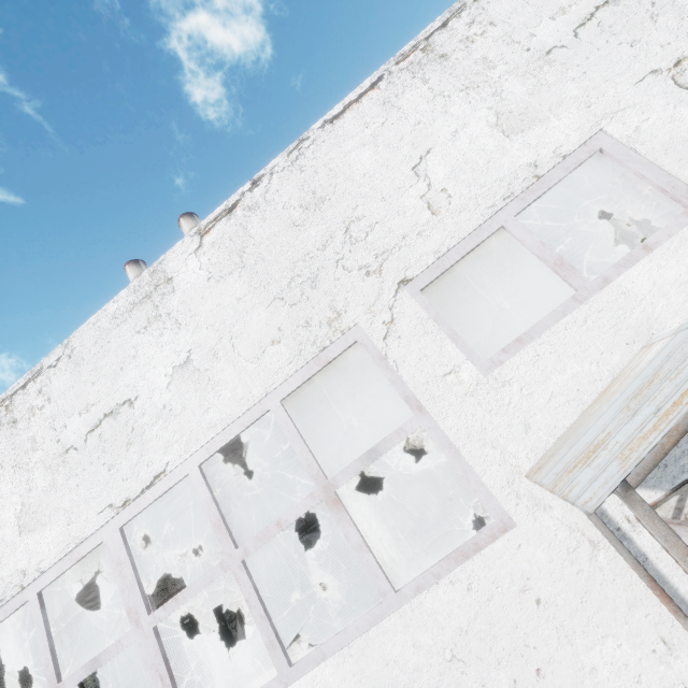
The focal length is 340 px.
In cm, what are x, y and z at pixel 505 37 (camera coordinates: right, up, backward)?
(204, 386, -433)

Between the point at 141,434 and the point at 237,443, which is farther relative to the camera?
the point at 237,443

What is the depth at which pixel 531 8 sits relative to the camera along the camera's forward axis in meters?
4.33

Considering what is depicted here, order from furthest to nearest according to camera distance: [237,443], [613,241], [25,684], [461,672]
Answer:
[25,684]
[237,443]
[613,241]
[461,672]

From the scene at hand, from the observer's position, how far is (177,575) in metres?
23.0

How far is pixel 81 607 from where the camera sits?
15586 millimetres

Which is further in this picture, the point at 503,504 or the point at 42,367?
the point at 42,367

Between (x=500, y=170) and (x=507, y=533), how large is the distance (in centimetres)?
379

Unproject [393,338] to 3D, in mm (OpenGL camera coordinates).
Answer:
(553, 65, -3805)

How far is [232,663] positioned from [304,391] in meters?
12.4

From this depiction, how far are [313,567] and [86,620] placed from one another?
17.4 m

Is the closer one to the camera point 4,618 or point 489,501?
point 489,501

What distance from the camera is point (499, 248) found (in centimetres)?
1047

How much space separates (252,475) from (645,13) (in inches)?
637

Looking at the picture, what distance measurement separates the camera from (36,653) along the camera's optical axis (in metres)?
15.8

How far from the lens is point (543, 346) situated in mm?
3355

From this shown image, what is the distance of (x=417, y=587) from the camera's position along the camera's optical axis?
320cm

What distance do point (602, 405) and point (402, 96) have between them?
14.4 ft

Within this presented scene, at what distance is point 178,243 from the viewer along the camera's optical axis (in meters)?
5.09

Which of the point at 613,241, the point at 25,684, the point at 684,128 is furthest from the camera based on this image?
the point at 25,684

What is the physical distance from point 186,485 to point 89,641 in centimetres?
1521

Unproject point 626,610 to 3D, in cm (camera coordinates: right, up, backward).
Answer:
(224, -211, -273)

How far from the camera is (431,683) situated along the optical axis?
2.97 meters
